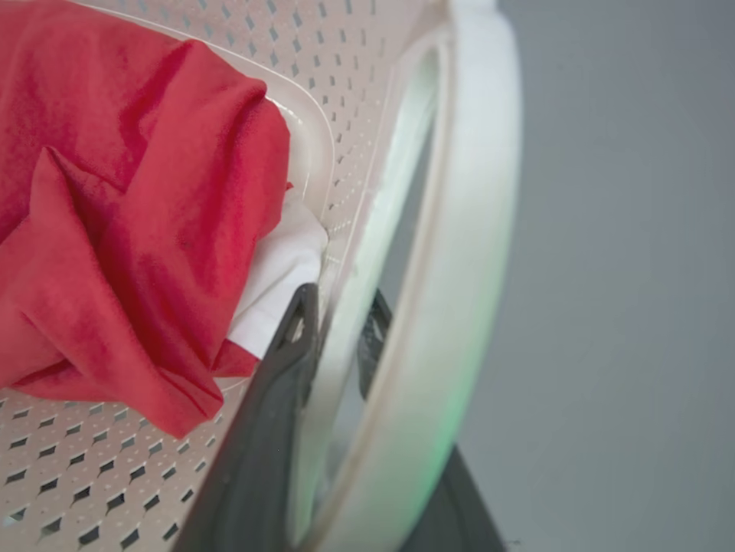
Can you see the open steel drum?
no
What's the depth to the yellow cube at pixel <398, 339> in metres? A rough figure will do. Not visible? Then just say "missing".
missing
